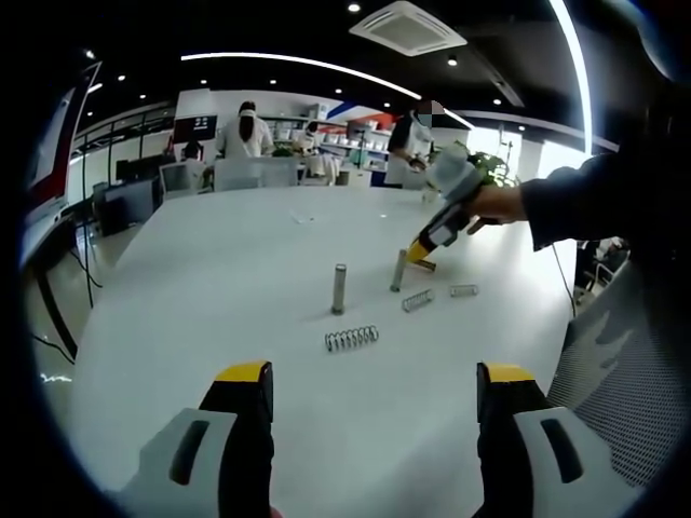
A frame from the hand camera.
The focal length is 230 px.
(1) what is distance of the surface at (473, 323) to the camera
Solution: About 0.271 meters
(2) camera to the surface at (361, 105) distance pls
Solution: About 3.835 meters
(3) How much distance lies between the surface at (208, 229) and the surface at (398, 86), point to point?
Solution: About 4.467 meters
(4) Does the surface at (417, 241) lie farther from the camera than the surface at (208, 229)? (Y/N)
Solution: N
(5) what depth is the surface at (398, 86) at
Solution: About 3.293 meters
